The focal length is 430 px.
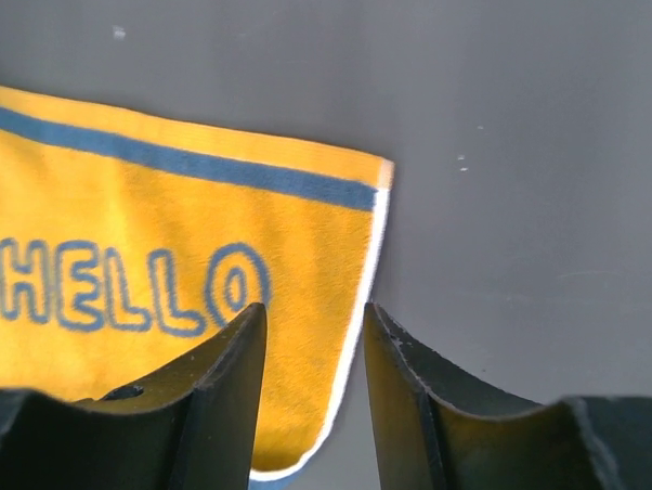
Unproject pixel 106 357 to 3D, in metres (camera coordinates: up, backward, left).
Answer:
(-0.062, -0.230, 0.120)

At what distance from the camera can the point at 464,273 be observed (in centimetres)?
19.4

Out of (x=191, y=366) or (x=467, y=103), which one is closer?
(x=191, y=366)

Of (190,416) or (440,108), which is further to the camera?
(440,108)

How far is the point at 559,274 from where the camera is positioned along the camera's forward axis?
186 millimetres

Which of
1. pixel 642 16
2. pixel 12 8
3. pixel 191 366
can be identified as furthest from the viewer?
pixel 12 8

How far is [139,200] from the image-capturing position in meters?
0.220

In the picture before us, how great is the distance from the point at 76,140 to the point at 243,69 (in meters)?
0.099

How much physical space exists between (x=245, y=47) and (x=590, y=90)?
6.08 inches

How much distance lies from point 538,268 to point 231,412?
15.4 centimetres

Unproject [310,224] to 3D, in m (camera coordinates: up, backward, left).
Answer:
(0.009, -0.204, 0.008)

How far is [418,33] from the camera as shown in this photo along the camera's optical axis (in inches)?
7.41

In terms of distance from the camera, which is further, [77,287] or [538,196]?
[77,287]

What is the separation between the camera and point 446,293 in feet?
0.642

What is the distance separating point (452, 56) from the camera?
0.611 ft

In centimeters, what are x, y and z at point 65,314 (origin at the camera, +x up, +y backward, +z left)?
(-3.9, -23.6, 14.7)

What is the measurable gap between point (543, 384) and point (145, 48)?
251 mm

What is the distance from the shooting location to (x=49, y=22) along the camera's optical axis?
0.223m

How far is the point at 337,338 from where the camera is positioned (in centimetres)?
20.6

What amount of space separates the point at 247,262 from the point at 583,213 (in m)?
0.154

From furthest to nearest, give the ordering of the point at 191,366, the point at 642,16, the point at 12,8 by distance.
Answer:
1. the point at 12,8
2. the point at 642,16
3. the point at 191,366

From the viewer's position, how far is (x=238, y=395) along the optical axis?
0.095 metres

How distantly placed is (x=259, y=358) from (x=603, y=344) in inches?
6.08
